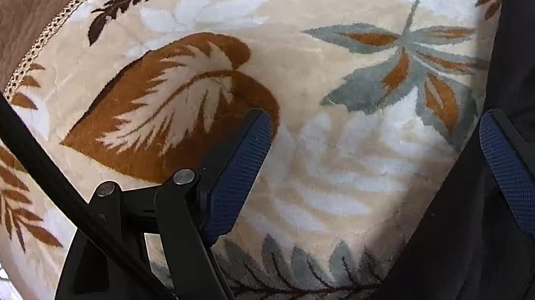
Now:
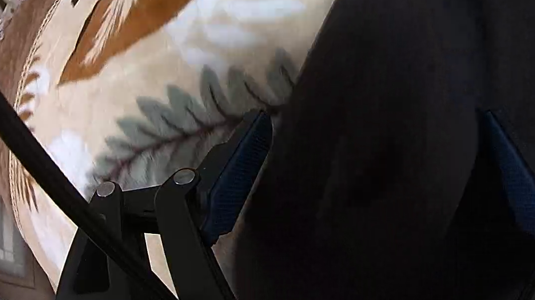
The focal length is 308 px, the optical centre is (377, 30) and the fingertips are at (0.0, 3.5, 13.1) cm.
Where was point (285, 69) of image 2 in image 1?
[346, 261]
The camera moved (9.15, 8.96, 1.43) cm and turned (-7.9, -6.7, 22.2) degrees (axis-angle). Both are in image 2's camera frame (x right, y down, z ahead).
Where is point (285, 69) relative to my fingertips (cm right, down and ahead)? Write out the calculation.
Match in image 1: (346, 261)
Lens distortion: too large to triangulate
Estimated depth ≈ 14.3 cm
Right of the camera ≈ -4.4 cm
Down from the camera ≈ 1.9 cm
Offset = (right, down, depth) − fingertips = (-4.4, 1.9, 14.3) − (0.0, 3.5, 13.1) = (-4.4, -1.6, 1.2) cm
Would the fingertips close on that exact spot? no
